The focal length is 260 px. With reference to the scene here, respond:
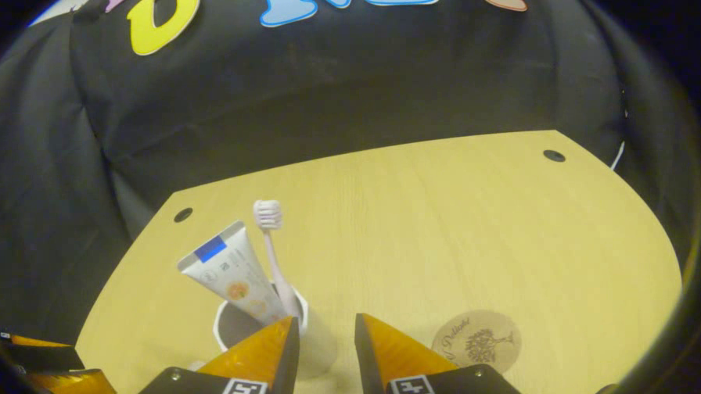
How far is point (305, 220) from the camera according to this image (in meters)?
0.402

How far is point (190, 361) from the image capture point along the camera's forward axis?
20.1cm

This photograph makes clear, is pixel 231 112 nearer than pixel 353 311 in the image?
No

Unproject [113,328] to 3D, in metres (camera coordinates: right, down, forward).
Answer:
(-0.408, 0.244, 0.238)

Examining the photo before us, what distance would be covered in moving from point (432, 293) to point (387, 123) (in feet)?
1.402

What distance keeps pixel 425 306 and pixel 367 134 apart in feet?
1.450

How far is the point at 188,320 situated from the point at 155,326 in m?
0.072

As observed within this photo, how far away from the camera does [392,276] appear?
28.1 centimetres

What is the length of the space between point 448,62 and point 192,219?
0.670m

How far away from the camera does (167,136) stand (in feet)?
1.787

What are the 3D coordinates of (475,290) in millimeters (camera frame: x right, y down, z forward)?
(138, 106, 237)

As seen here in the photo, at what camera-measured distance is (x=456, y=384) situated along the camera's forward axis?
0.200ft

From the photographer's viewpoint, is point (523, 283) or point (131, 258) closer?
point (523, 283)

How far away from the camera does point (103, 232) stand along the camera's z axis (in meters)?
0.586

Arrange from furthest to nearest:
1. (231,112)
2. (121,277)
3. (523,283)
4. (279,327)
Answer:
1. (231,112)
2. (121,277)
3. (523,283)
4. (279,327)

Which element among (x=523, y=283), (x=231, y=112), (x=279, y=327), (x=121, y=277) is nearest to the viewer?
(x=279, y=327)

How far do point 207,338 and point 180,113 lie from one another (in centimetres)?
57.0

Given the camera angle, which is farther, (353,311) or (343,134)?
(343,134)

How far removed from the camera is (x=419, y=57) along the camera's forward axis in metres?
0.445

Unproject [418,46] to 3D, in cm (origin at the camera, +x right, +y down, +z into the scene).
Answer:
(14.7, -34.8, 42.7)

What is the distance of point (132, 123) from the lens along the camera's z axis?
1.661ft

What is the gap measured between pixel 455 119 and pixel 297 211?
42.4cm

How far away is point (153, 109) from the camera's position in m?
0.490
